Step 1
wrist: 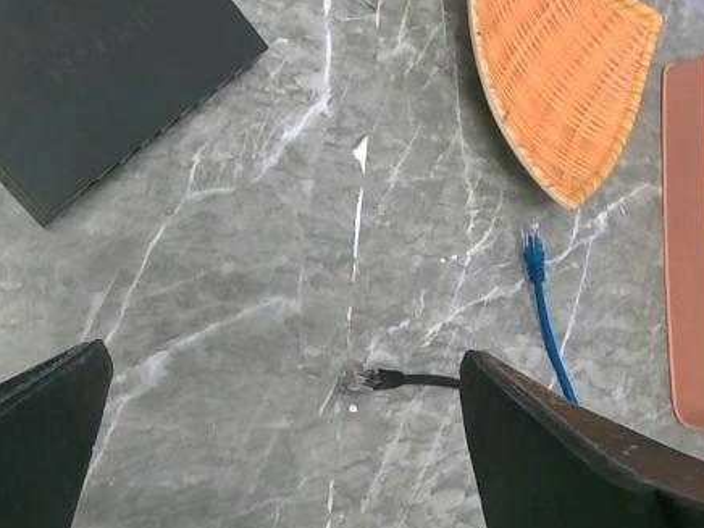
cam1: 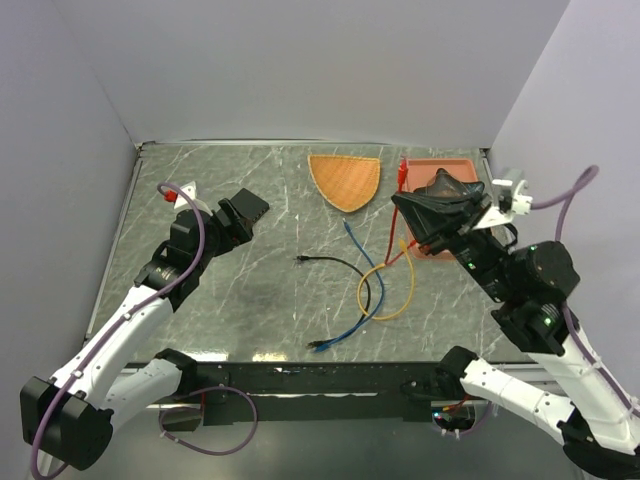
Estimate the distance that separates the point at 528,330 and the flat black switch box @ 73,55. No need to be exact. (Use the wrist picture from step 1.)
About 34 cm.
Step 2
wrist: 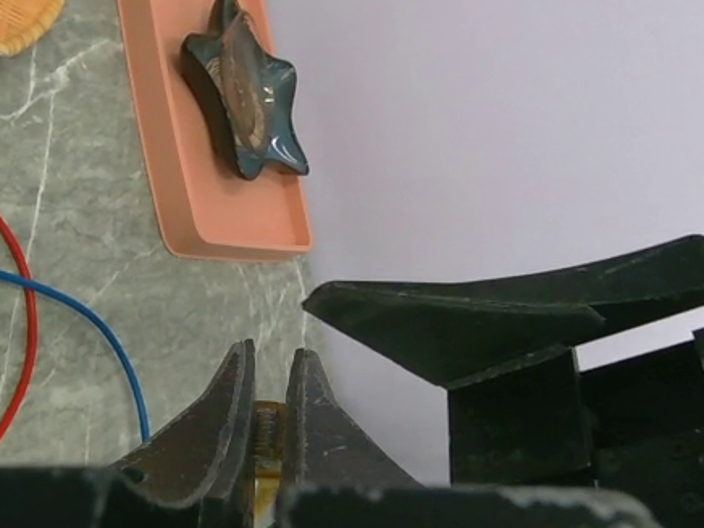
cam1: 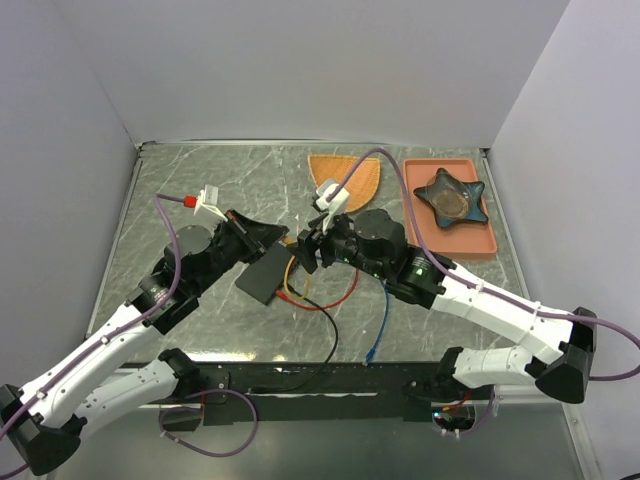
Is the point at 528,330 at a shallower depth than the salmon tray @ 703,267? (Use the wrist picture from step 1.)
Yes.
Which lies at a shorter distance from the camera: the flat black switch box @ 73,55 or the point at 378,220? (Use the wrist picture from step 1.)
The flat black switch box @ 73,55.
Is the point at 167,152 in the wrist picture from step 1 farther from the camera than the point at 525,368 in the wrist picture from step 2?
Yes.
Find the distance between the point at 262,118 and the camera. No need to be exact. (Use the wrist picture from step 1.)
About 38 cm.
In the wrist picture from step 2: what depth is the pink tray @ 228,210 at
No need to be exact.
About 66 cm.
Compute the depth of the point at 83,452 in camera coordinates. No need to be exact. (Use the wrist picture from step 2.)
About 44 cm.
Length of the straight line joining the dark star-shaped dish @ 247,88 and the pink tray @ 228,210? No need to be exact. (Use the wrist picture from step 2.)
About 13 cm.
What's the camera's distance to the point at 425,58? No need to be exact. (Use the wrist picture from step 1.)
About 46 cm.
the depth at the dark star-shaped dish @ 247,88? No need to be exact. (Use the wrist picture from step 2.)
About 67 cm.
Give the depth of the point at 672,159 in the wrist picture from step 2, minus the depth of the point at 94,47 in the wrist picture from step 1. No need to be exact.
40 cm.
